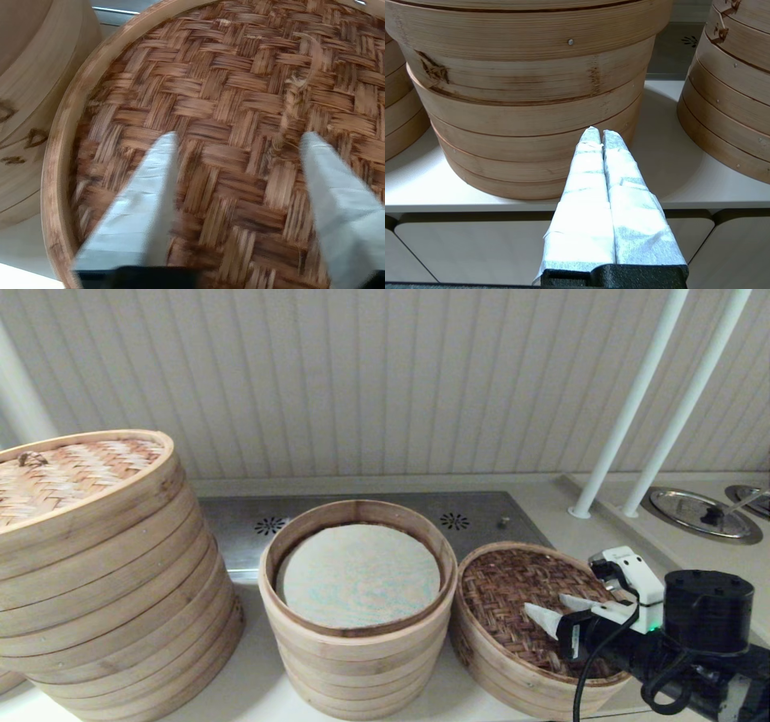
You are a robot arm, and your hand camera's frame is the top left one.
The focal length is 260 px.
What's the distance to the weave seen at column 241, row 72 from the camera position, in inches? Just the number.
7

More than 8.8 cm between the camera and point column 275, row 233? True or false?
true

